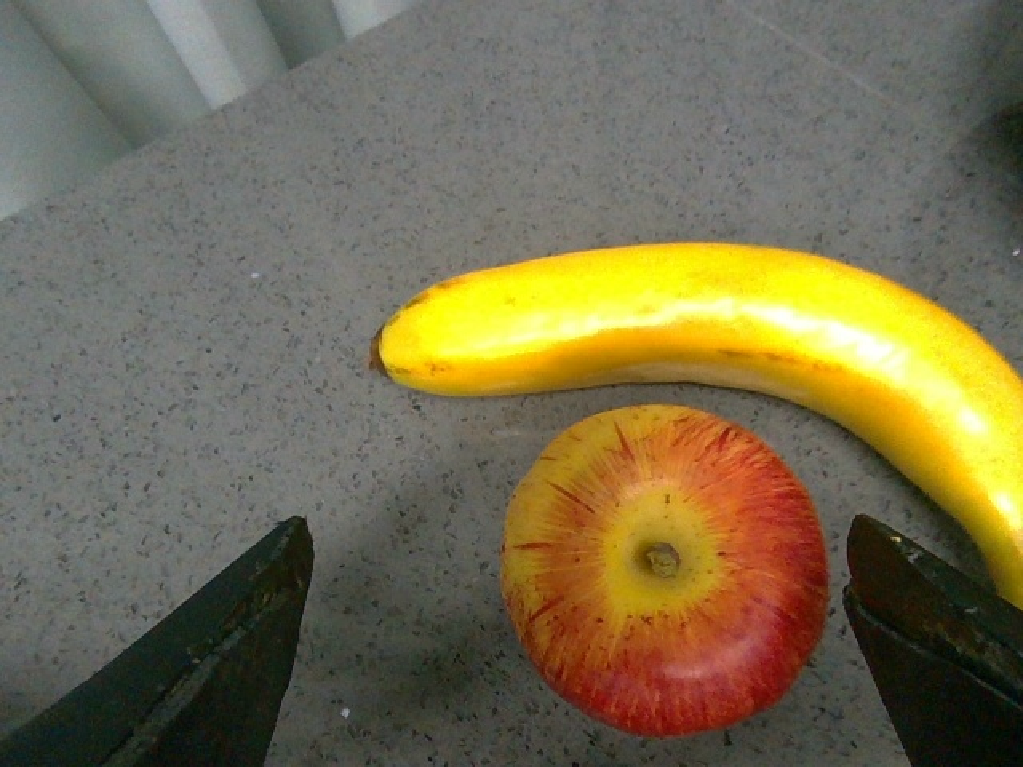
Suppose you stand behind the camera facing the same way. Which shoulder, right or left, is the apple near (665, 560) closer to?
Right
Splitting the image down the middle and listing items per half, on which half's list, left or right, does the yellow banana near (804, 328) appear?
Right
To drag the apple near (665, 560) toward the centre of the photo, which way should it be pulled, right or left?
Left
